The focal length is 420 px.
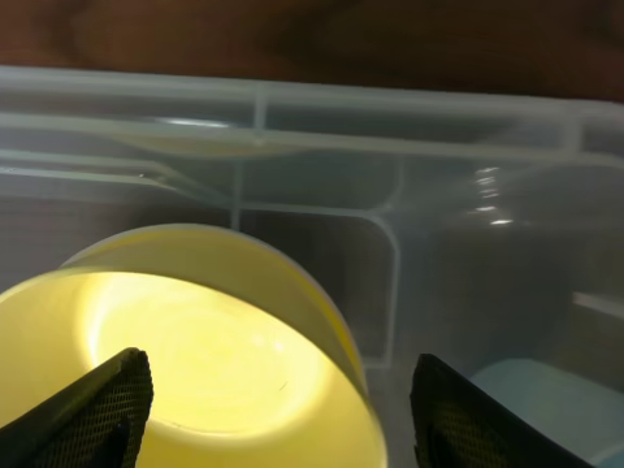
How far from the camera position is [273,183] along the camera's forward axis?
19.1 cm

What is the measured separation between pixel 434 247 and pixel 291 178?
2.85 inches

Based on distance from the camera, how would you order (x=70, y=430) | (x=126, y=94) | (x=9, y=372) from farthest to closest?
(x=126, y=94)
(x=9, y=372)
(x=70, y=430)

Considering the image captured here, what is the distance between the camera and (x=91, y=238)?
18.3 centimetres

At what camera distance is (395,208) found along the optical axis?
0.642 ft

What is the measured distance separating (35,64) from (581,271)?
0.267 m

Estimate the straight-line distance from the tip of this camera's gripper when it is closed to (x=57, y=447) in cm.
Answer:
4.5

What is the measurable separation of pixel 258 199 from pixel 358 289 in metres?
0.062

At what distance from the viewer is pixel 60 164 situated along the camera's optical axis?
0.184 m

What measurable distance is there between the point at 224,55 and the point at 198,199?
6.6 cm

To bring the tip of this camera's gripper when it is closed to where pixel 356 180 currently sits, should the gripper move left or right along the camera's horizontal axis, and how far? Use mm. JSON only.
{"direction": "right", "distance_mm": 28}

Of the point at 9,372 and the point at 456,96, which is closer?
the point at 9,372

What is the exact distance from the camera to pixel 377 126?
0.193 m

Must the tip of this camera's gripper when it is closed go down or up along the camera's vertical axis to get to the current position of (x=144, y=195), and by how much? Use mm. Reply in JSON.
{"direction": "up", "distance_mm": 52}

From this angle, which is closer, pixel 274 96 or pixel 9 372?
pixel 9 372

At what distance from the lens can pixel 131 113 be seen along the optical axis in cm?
18.5

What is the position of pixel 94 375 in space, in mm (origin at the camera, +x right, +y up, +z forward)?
(-43, -28, 79)

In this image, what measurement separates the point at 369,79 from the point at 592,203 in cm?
11.5

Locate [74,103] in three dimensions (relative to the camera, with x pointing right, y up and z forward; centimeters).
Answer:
(-10.8, 6.0, 18.3)

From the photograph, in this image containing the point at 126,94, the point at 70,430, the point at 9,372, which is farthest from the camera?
the point at 126,94

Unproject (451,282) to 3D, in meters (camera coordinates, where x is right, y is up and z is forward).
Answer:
(0.064, -0.022, 0.200)

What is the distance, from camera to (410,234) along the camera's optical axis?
0.197 m

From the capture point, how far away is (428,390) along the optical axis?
0.087m

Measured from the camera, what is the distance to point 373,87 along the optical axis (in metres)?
0.192

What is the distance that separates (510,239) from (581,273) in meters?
0.037

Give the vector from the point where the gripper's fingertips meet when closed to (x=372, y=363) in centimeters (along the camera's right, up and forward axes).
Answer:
(3.6, -2.6, 10.5)

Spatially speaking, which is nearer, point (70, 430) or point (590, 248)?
point (70, 430)
